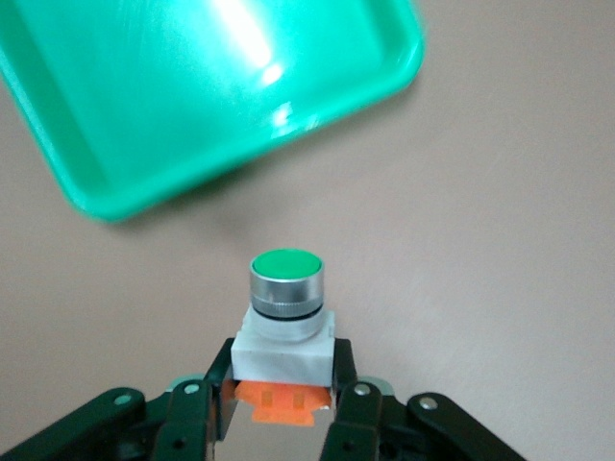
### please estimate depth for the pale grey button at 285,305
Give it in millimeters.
124 mm

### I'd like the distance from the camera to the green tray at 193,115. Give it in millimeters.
255 mm

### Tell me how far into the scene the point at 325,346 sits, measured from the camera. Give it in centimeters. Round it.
13 cm

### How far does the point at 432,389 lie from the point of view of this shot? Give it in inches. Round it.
11 in

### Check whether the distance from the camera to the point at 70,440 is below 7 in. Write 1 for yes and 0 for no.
1

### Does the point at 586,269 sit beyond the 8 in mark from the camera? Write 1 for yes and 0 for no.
1

